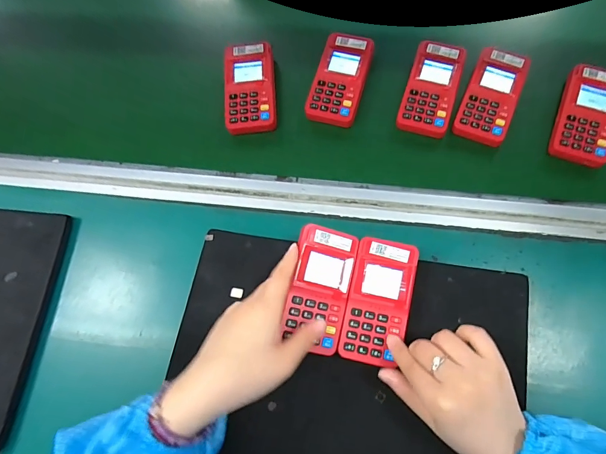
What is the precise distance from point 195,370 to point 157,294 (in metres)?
0.152

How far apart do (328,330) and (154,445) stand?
16.4 cm

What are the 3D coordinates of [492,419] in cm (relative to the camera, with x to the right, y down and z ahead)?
(14.4, 14.5, 26.1)

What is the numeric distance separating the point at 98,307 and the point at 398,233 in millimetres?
344

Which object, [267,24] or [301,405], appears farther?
[267,24]

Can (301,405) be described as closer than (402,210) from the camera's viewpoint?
Yes

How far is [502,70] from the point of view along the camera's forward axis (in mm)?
422

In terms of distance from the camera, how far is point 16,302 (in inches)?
17.14

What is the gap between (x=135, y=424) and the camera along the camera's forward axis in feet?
0.953

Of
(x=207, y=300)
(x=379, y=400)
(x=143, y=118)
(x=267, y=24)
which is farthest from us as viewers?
(x=143, y=118)

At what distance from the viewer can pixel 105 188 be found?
1.538 ft

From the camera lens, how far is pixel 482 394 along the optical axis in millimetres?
265

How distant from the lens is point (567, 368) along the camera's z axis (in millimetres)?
336

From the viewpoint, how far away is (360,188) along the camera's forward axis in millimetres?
427

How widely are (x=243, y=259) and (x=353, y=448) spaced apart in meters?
0.217

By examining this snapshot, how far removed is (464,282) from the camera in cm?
36.3

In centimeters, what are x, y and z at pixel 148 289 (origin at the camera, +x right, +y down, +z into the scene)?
(-17.1, 7.0, 43.3)

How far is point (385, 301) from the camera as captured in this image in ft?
1.164

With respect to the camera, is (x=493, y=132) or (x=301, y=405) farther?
(x=493, y=132)

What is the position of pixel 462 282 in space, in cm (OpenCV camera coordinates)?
(16.7, 5.8, 36.4)

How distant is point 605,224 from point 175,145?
0.906 m

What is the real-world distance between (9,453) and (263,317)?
1.033ft

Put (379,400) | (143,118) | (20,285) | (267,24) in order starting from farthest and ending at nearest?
(143,118), (267,24), (20,285), (379,400)
